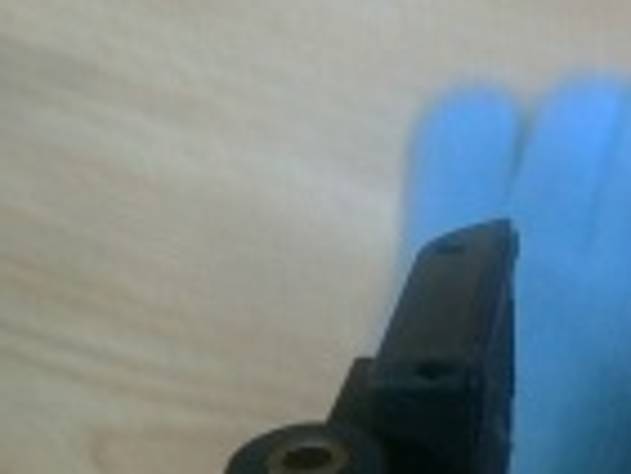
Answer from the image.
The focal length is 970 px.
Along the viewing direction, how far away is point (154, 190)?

About 17.6 cm.

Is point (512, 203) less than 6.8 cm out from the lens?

Nope.

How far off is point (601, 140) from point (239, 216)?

About 6.1 cm.

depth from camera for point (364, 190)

About 16.5 cm.

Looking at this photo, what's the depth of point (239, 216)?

About 16.9 cm.

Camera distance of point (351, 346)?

About 15.2 cm.

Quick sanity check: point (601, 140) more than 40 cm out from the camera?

Nope.

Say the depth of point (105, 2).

About 20.0 cm.

